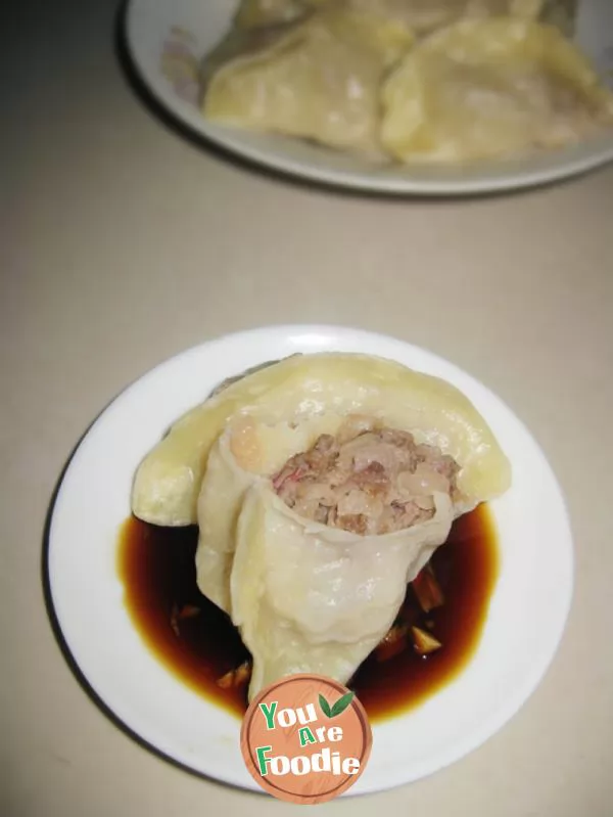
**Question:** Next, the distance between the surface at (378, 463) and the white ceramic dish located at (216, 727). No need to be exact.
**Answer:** 80 millimeters.

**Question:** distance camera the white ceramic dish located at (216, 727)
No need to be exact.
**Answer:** 285 millimeters.

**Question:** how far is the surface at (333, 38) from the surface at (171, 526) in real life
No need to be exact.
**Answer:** 205 millimeters.

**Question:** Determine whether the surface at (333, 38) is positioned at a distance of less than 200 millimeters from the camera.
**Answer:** No.

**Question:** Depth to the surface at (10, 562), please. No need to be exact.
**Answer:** 324 millimeters.

